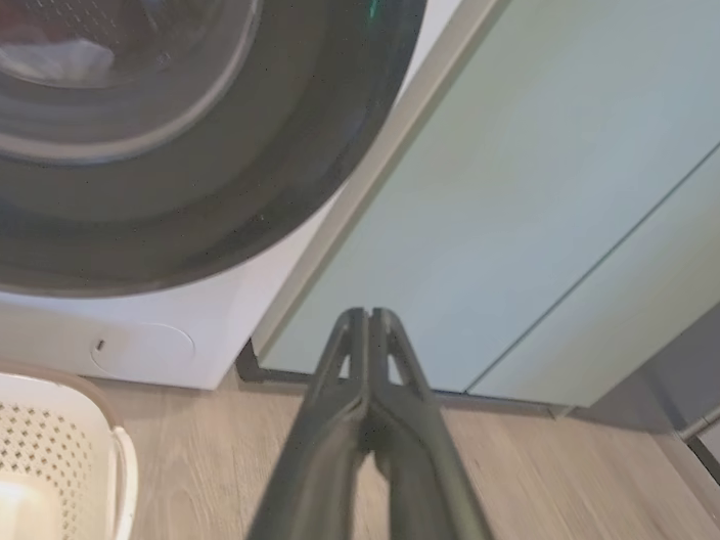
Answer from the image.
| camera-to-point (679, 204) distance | 68.7 centimeters |
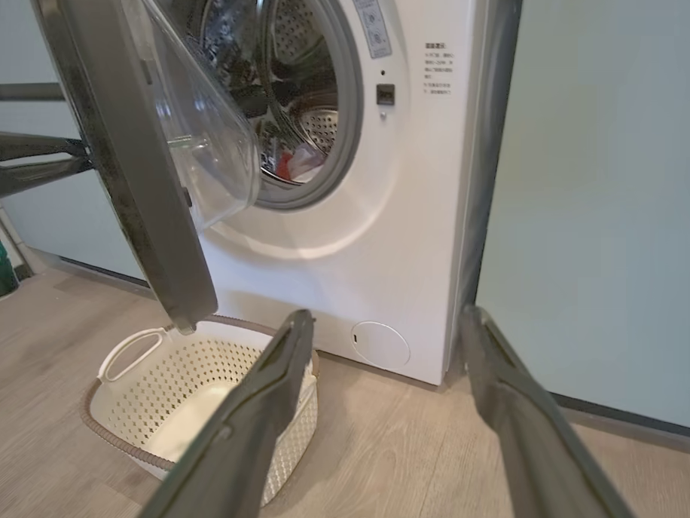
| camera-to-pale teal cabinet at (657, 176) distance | 32.7 centimeters |
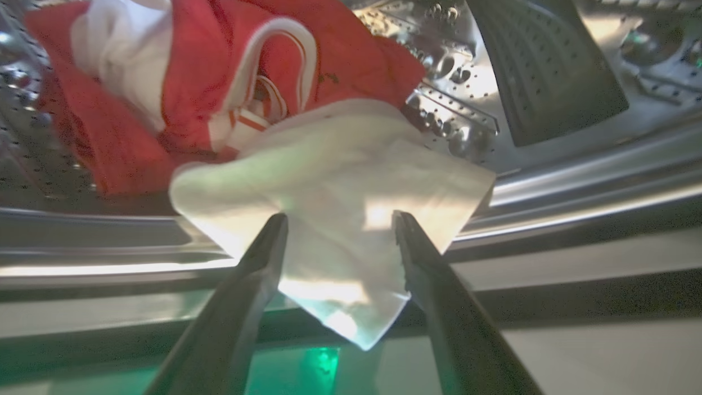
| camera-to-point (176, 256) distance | 12.0 centimeters |
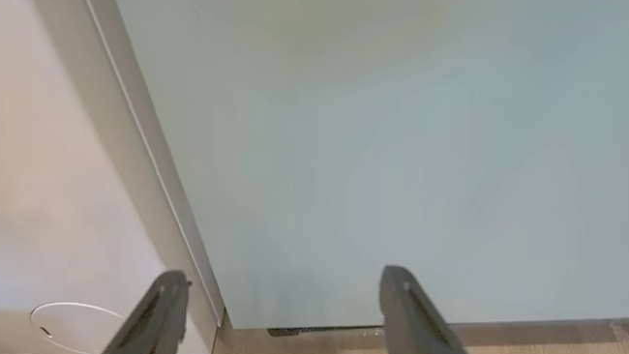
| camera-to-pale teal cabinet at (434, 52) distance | 25.4 centimeters |
